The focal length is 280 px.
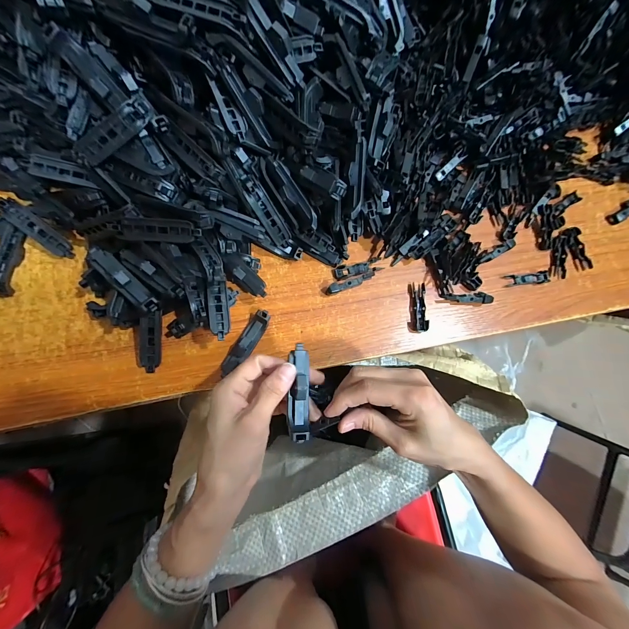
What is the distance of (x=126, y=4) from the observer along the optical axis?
0.659 ft

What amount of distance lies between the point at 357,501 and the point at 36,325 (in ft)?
1.201

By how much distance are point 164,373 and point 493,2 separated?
20.21 inches

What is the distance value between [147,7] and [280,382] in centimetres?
29.0

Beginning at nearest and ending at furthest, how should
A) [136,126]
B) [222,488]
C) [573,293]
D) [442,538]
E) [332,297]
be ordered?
1. [222,488]
2. [136,126]
3. [332,297]
4. [573,293]
5. [442,538]

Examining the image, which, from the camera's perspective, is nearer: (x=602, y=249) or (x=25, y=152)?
(x=25, y=152)

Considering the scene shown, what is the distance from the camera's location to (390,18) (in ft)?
0.952

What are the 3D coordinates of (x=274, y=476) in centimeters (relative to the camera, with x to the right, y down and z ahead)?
(-5.4, 22.0, 38.0)

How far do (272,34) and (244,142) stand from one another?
78 millimetres

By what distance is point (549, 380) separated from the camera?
1010 millimetres

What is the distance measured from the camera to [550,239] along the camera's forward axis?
0.344m

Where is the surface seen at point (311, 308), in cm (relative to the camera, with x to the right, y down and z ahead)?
(-0.3, -0.7, 30.3)

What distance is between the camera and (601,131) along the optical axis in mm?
390

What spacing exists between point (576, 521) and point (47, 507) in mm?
1849

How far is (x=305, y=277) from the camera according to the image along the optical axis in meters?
0.309

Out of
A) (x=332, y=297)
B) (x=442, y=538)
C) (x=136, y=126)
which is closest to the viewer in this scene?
(x=136, y=126)

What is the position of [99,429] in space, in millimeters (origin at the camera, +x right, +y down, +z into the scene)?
(-601, 322, 784)

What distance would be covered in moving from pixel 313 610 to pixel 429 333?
26.7 centimetres

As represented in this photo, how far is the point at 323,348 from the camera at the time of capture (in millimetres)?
296

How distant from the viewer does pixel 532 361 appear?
1023 millimetres

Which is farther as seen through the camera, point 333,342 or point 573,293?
point 573,293

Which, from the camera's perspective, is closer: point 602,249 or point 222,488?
point 222,488

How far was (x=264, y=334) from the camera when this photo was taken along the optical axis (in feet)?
0.954
